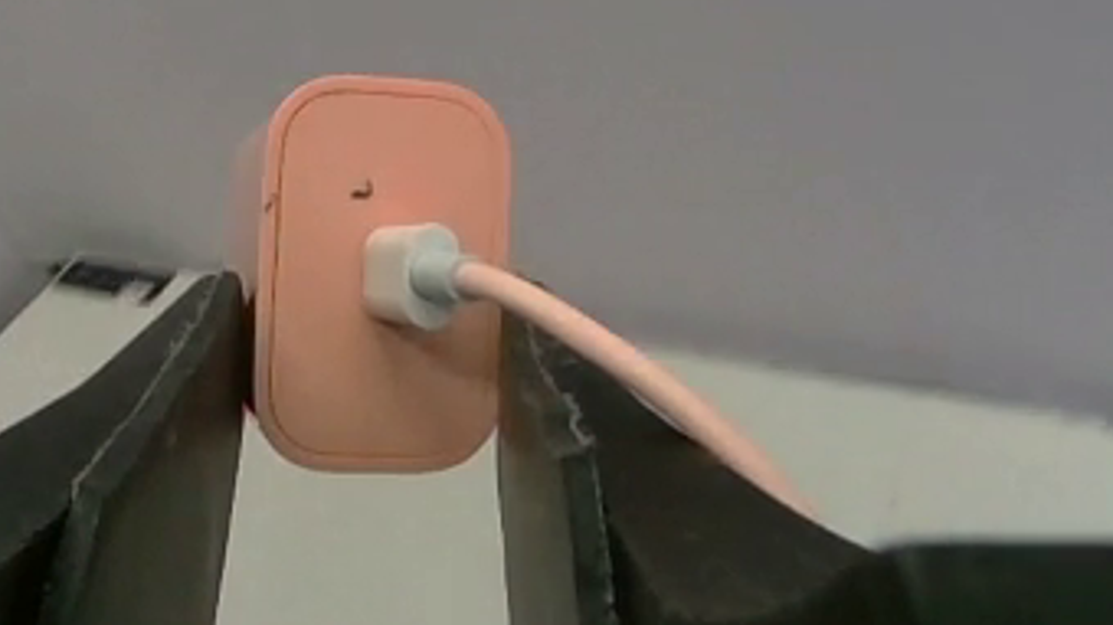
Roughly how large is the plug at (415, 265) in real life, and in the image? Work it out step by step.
Real size ≈ 1.1 cm
Edges: (415, 227), (415, 328)
Apparent size = 328 - 227 = 101 px
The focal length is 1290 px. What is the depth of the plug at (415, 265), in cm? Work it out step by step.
Distance = focal length · real size / apparent size = 1290 · 1.1 / 101 = 14.0 cm
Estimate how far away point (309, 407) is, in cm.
14.1
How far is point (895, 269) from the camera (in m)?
0.617
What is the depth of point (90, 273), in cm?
99.6
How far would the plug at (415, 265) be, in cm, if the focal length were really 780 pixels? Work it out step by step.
Distance = focal length · real size / apparent size = 780 · 1.1 / 101 = 8.5 cm
